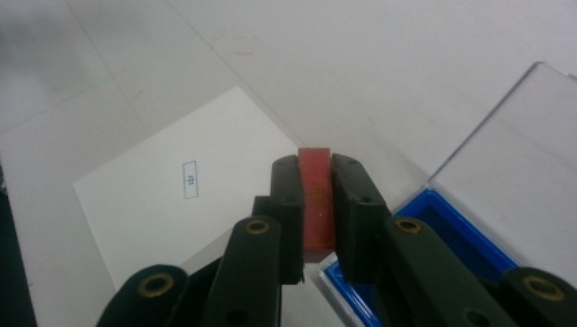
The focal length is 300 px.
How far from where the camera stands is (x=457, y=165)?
202mm

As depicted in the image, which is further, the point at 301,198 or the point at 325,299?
the point at 325,299

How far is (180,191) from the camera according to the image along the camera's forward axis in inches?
8.23

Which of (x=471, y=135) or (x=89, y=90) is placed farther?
(x=89, y=90)

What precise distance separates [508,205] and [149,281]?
20.9cm

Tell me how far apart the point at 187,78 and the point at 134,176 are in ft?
0.333

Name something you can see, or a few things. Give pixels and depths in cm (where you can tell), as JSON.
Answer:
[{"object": "open blue ink-pad case", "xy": [437, 225]}, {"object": "small red rectangular stamp", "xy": [316, 198], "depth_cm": 9.5}]

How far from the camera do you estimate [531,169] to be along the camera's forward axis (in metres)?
0.195

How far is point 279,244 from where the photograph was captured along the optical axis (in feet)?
0.219

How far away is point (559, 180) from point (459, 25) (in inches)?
6.53

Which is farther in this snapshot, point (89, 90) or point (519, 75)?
point (89, 90)

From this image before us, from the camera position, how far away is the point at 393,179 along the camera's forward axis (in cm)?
20.1

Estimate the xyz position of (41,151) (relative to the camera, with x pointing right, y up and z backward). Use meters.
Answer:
(-0.200, 0.009, -0.238)

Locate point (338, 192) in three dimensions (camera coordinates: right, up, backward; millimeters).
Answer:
(15, -9, -89)

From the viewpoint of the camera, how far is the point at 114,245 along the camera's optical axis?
193 mm

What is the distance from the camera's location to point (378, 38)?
27.4cm

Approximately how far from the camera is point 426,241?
65 mm

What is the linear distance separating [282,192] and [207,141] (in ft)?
0.524
